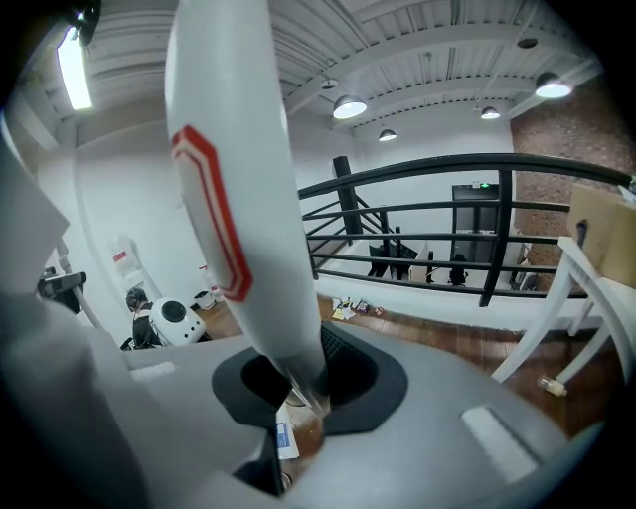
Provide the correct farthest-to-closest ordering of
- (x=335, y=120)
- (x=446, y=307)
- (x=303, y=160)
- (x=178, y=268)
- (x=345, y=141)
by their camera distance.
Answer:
(x=345, y=141)
(x=335, y=120)
(x=303, y=160)
(x=178, y=268)
(x=446, y=307)

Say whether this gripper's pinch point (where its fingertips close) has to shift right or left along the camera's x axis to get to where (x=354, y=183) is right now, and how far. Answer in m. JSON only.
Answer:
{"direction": "right", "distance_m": 0.253}

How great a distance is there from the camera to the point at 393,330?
88.2 cm

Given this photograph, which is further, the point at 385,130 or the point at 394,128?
the point at 394,128

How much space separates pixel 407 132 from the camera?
3865 millimetres

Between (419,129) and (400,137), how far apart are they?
0.705m

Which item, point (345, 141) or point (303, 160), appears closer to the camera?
point (303, 160)

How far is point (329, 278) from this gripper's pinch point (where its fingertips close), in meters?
1.426

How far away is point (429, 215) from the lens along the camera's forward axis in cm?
453.0

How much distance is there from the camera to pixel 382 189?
17.057 ft

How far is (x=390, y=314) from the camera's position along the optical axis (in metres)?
1.011

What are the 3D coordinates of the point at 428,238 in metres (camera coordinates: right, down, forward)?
(0.665, -0.065, 0.756)

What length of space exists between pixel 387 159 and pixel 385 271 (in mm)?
4070

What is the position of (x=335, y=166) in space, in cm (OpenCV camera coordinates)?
(28.8, -114.5, 193.1)

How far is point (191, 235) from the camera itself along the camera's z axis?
1.710 meters

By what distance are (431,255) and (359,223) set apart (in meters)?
3.927

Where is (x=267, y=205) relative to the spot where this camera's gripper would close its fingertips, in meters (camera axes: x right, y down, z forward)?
(-0.009, -0.068, -0.058)

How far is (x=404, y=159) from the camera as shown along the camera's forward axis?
14.251 ft

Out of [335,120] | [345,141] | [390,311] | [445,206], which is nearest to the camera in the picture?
[445,206]

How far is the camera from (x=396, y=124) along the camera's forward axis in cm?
395.7

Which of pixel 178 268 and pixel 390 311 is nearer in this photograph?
pixel 390 311

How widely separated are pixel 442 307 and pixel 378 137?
19.720ft

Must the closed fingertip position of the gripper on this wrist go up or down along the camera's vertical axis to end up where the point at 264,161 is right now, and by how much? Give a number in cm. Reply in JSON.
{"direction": "up", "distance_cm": 8.2}

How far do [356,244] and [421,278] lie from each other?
10.358 feet

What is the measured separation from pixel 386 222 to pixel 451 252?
12.928 feet

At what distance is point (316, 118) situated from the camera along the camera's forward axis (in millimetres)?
3358

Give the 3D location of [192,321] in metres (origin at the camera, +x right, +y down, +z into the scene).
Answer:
(-0.918, 0.545, 0.888)
